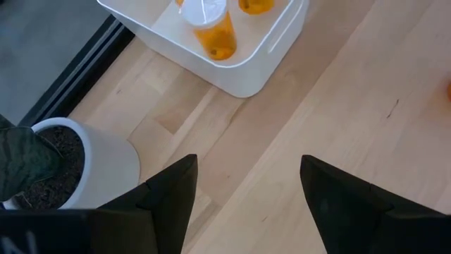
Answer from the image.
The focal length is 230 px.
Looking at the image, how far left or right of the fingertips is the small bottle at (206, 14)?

3.1 centimetres left

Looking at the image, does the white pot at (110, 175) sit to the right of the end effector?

no

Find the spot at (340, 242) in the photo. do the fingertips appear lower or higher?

higher

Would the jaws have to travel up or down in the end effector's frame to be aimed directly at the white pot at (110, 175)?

down

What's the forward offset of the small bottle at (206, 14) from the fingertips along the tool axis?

about 14.1 centimetres

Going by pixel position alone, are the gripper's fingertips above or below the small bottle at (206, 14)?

below

